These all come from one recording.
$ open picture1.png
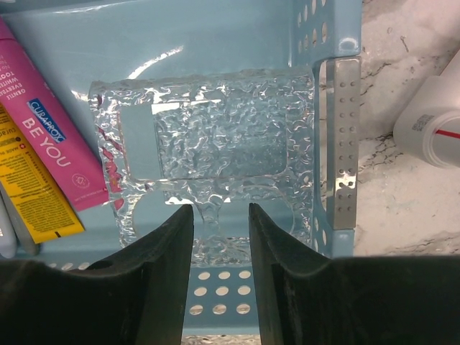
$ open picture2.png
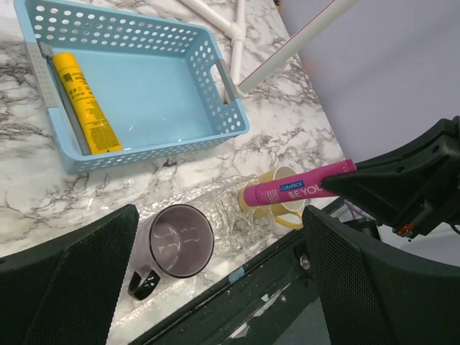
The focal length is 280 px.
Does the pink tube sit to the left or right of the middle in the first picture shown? left
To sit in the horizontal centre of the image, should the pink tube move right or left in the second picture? left
